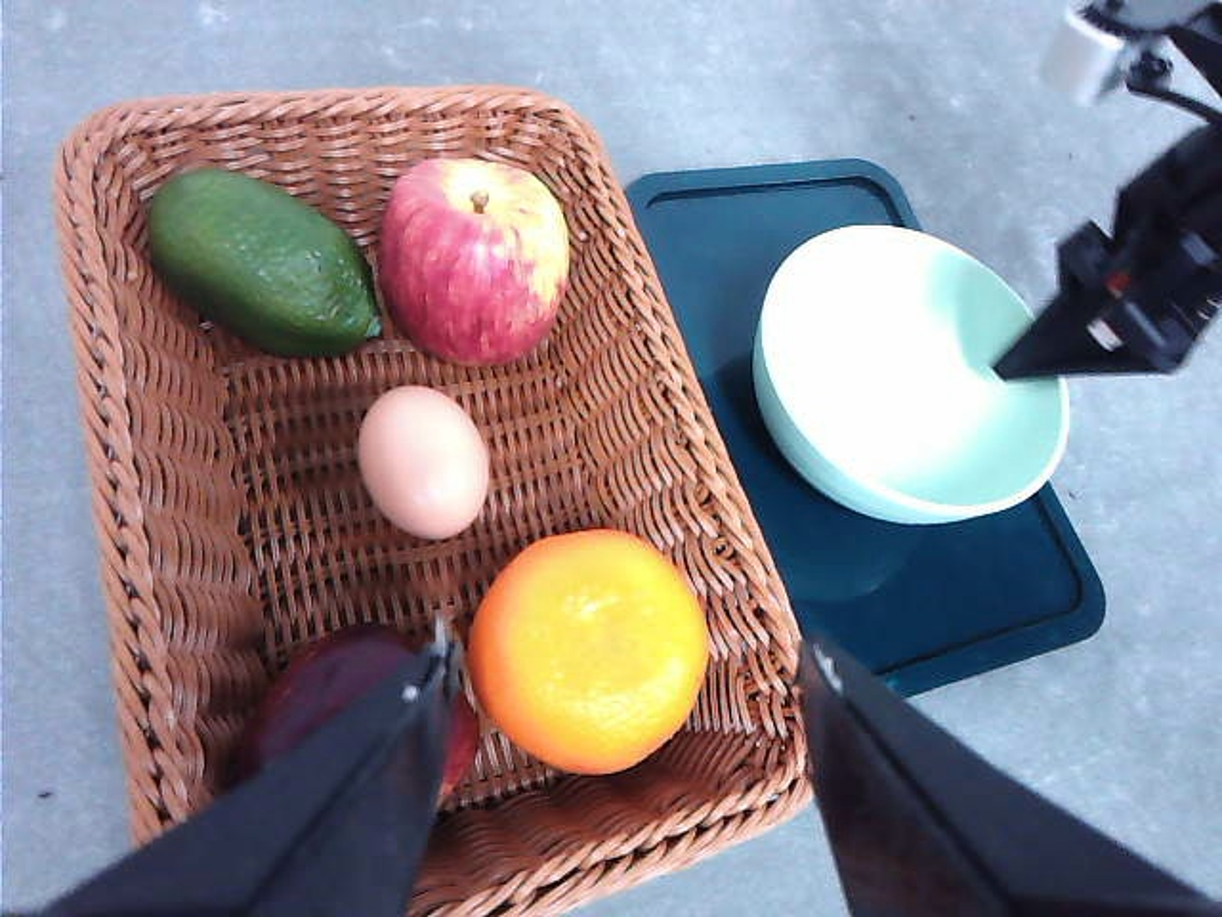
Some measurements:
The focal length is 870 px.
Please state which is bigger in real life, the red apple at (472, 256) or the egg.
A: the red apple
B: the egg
A
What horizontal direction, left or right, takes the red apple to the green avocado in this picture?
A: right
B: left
B
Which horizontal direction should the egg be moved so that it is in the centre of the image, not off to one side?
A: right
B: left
A
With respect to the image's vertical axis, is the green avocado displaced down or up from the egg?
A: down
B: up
B
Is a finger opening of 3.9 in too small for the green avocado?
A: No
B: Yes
A
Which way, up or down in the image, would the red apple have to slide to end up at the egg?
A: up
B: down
B
